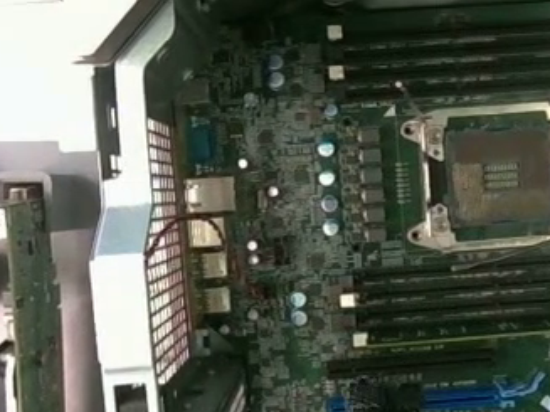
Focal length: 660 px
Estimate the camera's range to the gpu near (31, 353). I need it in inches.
12.5 inches.
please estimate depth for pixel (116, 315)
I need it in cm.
20.8 centimetres.
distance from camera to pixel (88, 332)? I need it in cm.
38.0 centimetres.
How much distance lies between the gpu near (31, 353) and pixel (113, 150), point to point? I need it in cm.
13.9 centimetres.
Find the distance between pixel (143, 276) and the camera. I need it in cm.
20.8 centimetres.
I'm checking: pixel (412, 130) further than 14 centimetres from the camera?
Yep.
